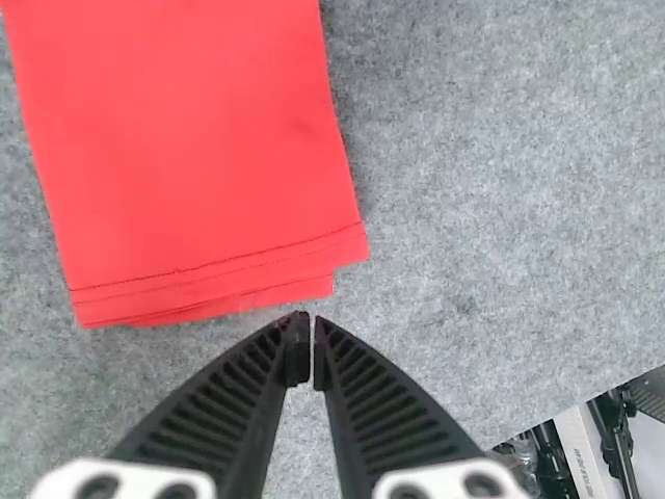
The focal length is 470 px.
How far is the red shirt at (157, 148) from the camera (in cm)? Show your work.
Actual span ≈ 14.6 cm
Opposite edges: (37, 173), (335, 113)
Span in the image = √((335 − 37)² + (173 − 113)²) = 304 px
Depth = focal length × actual span / span in the image = 470 × 14.6 / 304 = 22.6 cm
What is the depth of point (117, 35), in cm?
22.0
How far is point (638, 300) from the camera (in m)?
0.33
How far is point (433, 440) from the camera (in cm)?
8.6
